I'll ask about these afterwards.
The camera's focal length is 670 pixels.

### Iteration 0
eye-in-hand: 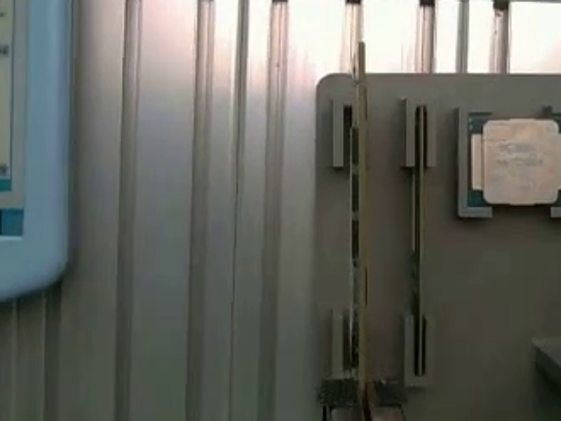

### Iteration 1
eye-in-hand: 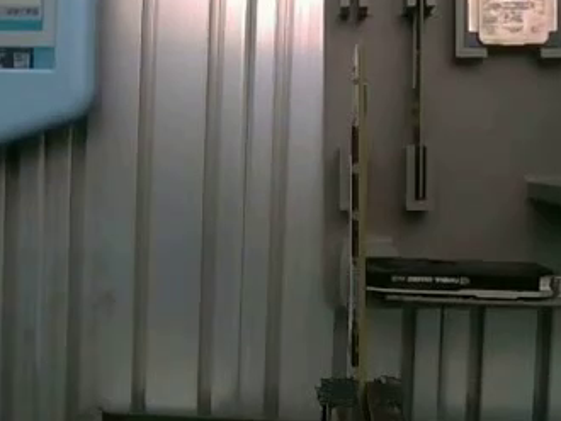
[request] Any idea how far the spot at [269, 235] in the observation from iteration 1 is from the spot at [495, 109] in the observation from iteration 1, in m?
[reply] 0.149 m.
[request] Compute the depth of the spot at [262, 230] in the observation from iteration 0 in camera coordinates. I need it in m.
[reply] 0.366 m.
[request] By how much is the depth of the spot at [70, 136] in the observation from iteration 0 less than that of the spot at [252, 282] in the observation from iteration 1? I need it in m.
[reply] 0.054 m.
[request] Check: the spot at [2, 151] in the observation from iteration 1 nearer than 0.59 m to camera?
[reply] Yep.
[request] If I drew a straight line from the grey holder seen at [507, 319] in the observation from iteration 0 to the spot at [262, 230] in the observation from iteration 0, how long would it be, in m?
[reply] 0.139 m.
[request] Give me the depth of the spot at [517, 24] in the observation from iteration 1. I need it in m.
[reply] 0.356 m.
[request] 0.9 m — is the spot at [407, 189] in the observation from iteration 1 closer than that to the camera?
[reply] Yep.
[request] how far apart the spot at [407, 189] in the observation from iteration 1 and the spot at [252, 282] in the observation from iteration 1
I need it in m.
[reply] 0.107 m.
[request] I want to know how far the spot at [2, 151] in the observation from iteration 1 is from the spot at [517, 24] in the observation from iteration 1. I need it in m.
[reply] 0.305 m.
